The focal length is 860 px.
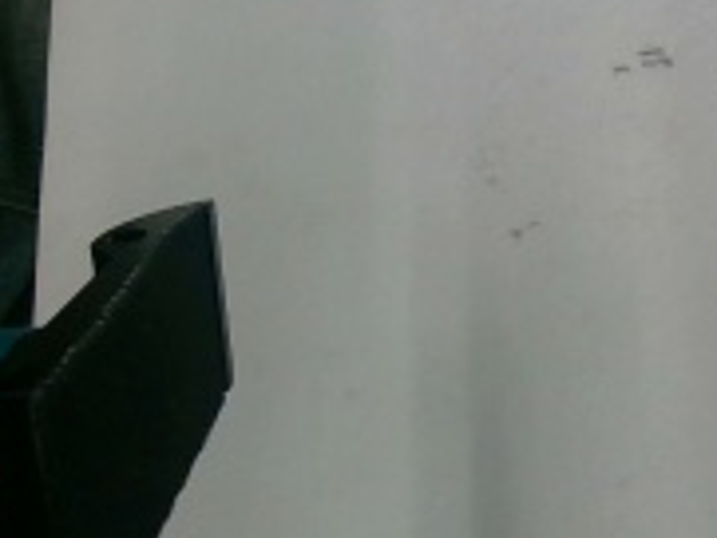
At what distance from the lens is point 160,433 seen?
0.295ft

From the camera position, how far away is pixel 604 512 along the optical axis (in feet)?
0.647

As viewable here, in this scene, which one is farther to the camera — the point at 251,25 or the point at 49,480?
the point at 251,25

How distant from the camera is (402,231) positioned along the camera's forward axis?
21.9cm

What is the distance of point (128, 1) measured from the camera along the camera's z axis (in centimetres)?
24.4

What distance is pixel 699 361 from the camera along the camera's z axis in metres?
0.201

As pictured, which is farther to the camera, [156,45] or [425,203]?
[156,45]

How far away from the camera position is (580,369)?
0.672 feet

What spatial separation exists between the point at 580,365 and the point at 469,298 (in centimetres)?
3.1

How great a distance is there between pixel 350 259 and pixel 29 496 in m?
0.151

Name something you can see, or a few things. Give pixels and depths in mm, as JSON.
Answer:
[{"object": "sheet", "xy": [524, 314], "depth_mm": 210}]

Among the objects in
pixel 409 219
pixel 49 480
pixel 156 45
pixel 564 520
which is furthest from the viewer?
pixel 156 45

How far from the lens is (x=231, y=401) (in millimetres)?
216

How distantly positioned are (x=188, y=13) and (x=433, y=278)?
0.334 ft

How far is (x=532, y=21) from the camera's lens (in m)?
0.226

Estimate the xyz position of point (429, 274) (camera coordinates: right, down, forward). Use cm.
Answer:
(1.8, 0.1, 21.5)

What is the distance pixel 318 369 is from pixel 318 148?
2.25 inches

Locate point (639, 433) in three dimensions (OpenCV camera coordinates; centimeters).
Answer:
(6.6, 3.9, 19.9)
